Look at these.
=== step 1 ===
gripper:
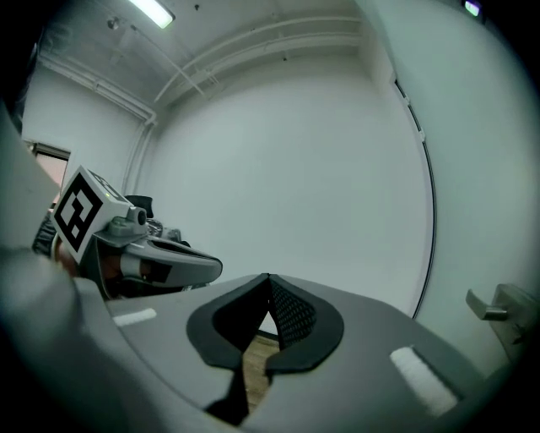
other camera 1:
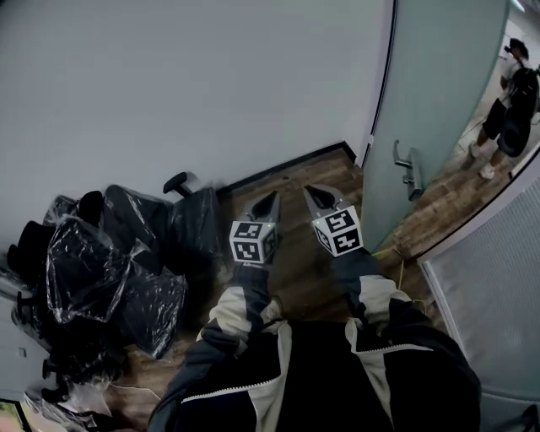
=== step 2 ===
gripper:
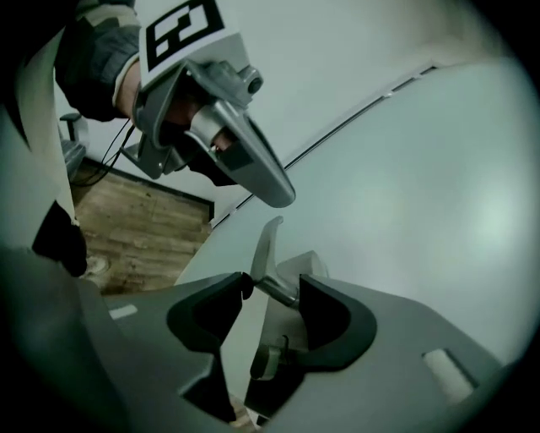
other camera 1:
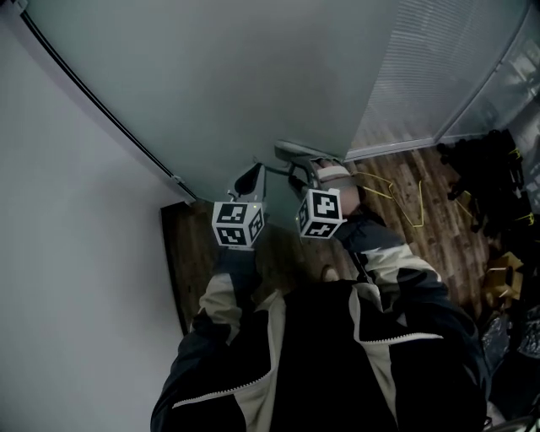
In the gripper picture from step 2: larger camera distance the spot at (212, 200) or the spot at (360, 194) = The spot at (212, 200)
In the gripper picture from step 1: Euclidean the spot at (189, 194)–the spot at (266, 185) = 85 cm
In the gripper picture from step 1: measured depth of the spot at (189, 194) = 121 cm
